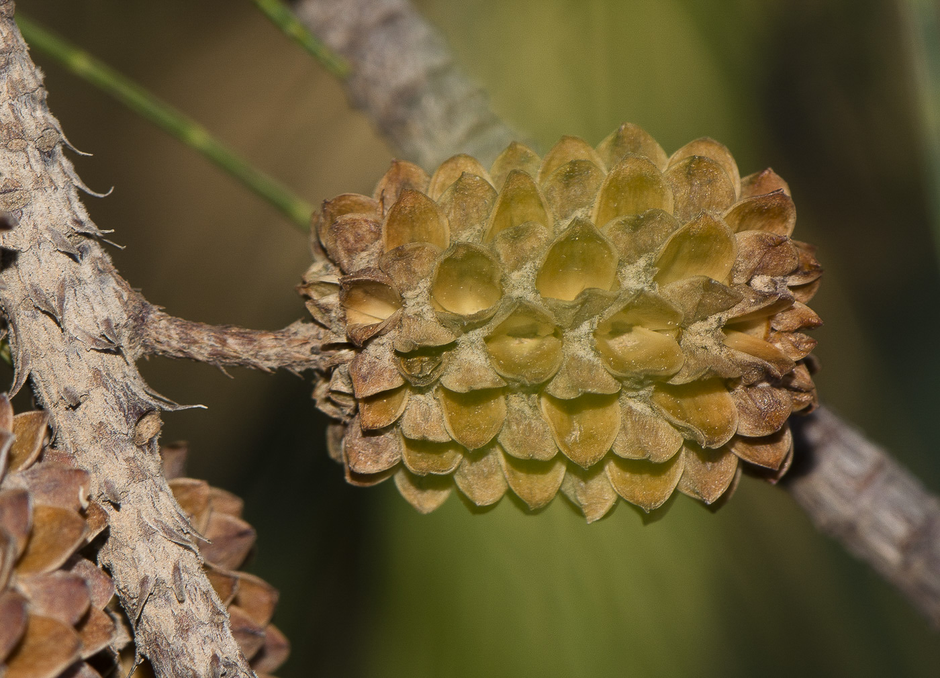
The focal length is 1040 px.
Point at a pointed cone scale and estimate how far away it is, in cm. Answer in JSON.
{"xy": [639, 353], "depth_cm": 4.3}
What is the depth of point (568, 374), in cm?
4.3
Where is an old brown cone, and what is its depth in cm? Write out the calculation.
Location: (564, 323)
Edges: (335, 335), (816, 316)
Apparent size = √((816 − 335)² + (335 − 316)²) = 481 px
Real size ≈ 2.0 cm
Depth = focal length × real size / apparent size = 1040 × 2.0 / 481 = 4.3 cm
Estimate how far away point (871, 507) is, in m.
0.063
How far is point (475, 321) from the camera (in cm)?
4.3
